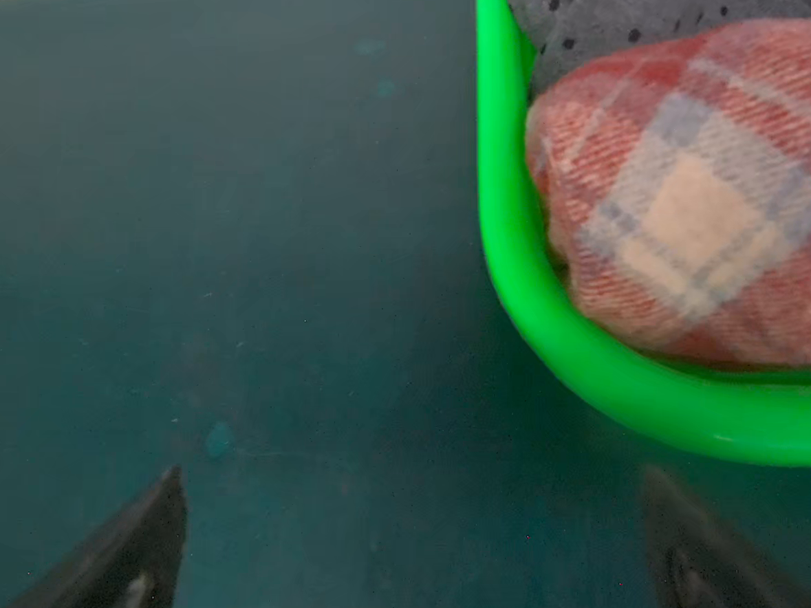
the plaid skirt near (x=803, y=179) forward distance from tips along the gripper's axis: 4.4cm
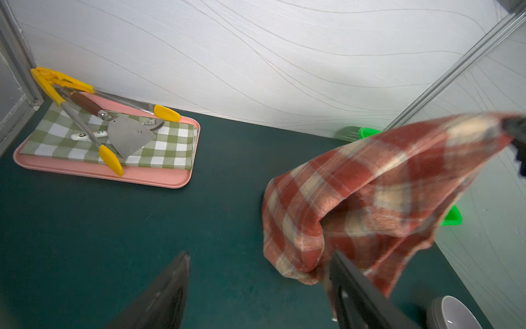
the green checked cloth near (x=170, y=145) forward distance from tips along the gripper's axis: 36.5cm
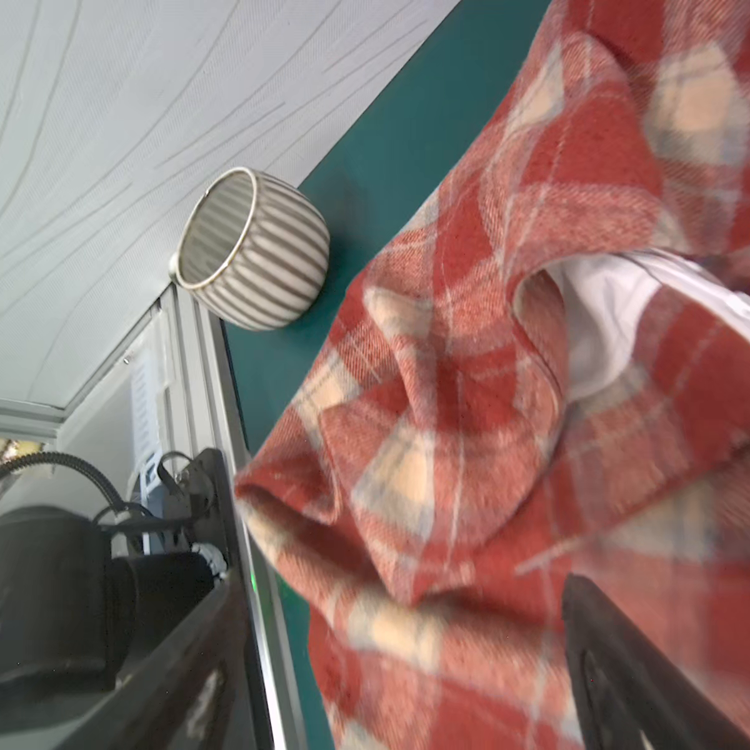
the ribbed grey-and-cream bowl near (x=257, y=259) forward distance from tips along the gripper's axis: 21.1cm
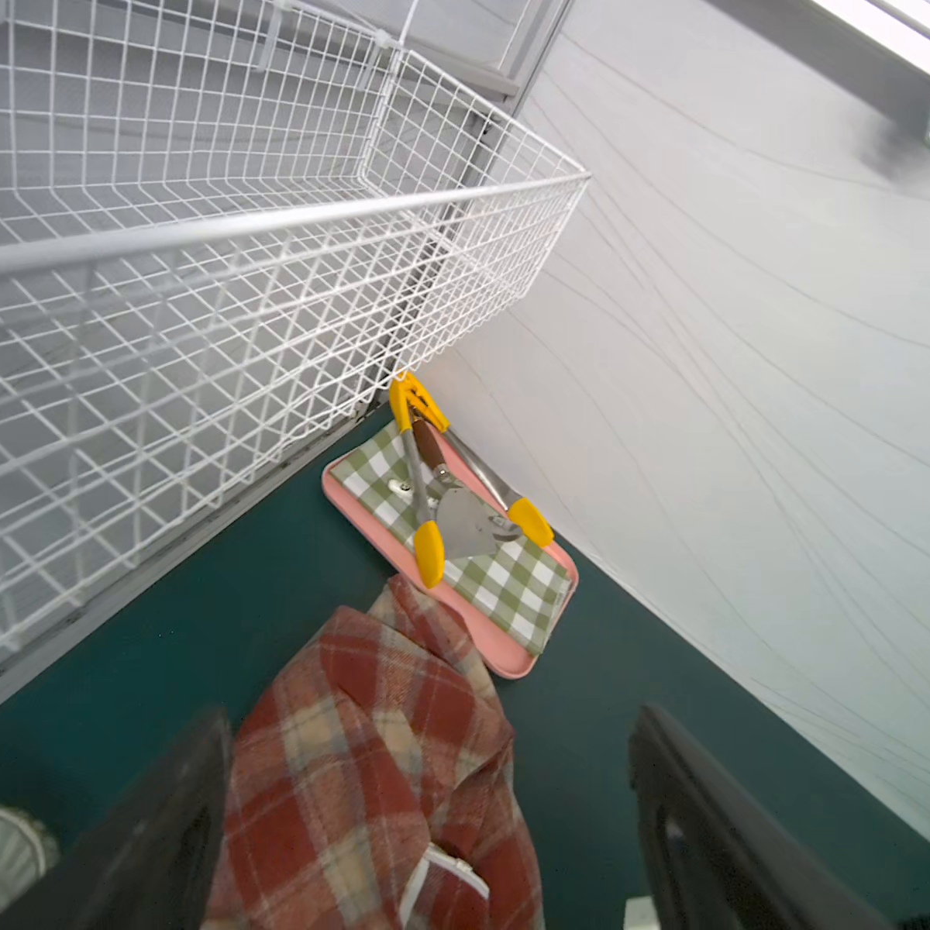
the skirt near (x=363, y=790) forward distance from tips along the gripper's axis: 16.7cm
